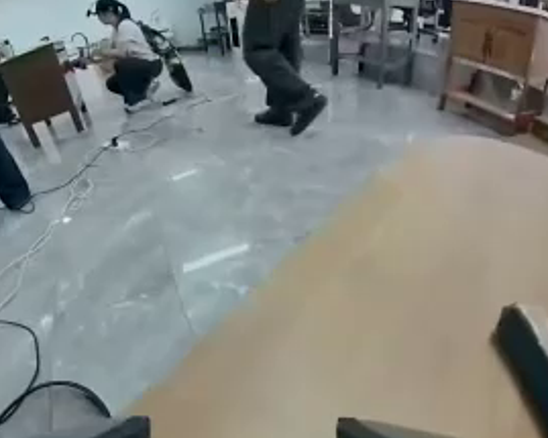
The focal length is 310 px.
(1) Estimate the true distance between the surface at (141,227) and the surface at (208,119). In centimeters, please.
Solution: 122.7 cm
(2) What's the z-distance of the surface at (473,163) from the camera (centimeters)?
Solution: 44.0 cm
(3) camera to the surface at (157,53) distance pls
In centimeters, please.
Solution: 261.2 cm
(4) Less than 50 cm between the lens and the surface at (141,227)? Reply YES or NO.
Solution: NO
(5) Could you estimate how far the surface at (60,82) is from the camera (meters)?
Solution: 2.054 m
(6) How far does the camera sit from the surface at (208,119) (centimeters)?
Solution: 211.0 cm
